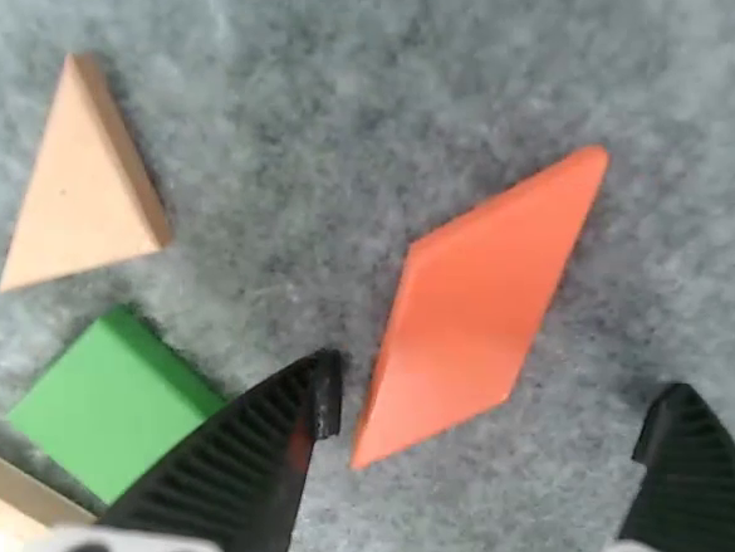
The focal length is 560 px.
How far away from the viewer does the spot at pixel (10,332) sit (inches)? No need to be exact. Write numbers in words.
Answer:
five inches
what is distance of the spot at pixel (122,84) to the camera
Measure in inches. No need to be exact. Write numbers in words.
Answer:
four inches
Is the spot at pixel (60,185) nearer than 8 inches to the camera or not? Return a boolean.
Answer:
true
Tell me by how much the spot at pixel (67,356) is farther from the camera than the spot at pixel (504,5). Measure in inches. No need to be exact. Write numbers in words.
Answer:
one inch
